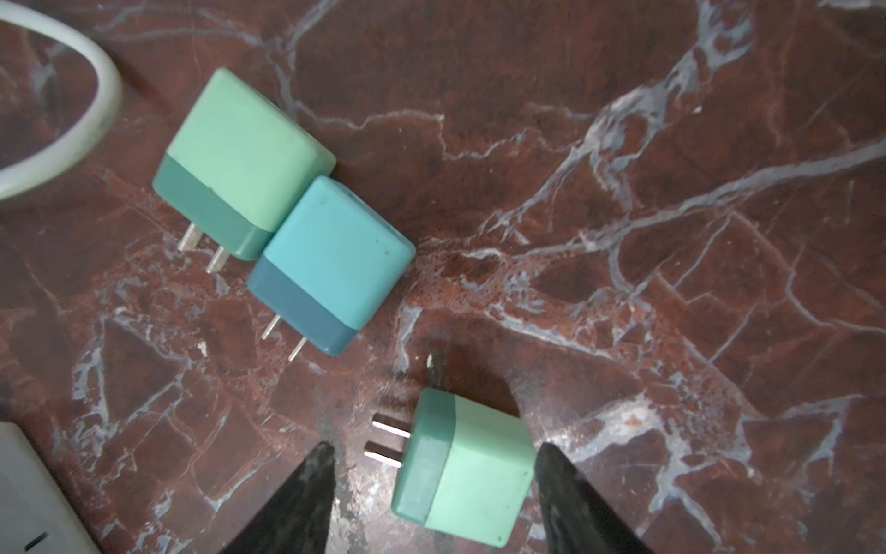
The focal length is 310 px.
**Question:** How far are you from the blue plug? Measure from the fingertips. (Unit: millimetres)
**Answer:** Approx. 65 millimeters.

